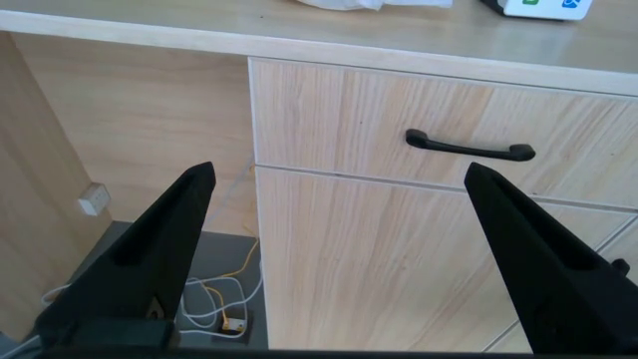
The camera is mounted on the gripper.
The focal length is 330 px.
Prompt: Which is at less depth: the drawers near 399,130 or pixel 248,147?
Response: the drawers near 399,130

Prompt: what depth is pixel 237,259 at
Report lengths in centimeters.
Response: ~122.7 centimeters

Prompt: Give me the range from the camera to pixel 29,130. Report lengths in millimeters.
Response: ~930 millimeters

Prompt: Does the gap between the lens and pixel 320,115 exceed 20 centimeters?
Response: yes

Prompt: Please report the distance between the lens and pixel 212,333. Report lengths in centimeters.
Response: ~105.7 centimeters

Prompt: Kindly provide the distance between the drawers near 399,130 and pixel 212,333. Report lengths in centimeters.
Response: ~99.3 centimeters

